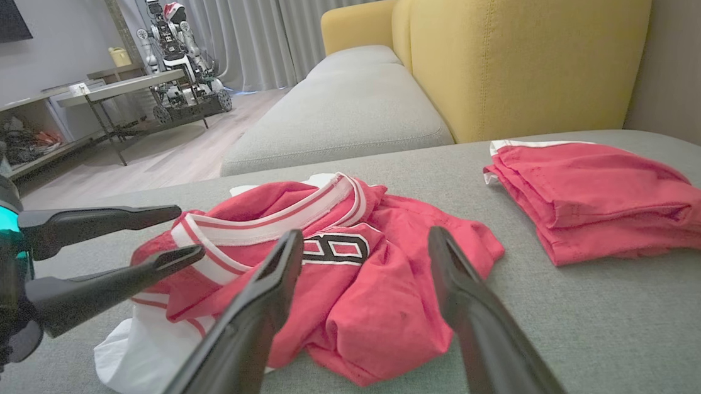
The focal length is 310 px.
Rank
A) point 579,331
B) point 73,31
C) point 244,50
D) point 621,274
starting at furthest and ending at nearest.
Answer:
point 244,50 → point 73,31 → point 621,274 → point 579,331

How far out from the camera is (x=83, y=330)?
26.9 cm

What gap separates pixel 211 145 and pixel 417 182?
2.09 meters

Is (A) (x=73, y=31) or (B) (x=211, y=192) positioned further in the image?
(A) (x=73, y=31)

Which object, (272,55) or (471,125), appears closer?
(471,125)

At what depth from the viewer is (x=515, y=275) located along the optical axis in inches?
9.39

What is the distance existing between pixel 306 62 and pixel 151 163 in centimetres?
237.5

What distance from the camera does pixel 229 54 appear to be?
12.477 ft

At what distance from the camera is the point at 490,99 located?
60.0 centimetres

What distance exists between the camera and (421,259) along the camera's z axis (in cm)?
23.1

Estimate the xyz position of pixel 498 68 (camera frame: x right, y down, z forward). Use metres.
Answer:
(0.272, -0.235, 0.567)

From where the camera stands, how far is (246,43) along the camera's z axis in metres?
3.73

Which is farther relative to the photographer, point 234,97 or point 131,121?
point 234,97

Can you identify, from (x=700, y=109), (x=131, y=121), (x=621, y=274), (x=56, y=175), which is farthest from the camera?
(x=131, y=121)

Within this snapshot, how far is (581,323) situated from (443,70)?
734 millimetres

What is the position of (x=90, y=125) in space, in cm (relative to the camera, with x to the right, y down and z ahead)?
(-199.1, -54.7, 240.4)

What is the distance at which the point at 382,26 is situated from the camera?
268.7cm

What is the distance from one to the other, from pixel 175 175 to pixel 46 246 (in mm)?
1767

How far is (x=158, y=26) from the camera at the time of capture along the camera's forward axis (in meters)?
2.65

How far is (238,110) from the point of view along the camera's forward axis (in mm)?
3111

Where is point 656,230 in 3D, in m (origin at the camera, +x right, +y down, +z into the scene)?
(0.229, 0.025, 0.217)

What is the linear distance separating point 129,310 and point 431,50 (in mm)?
984

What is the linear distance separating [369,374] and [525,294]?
5.19 inches
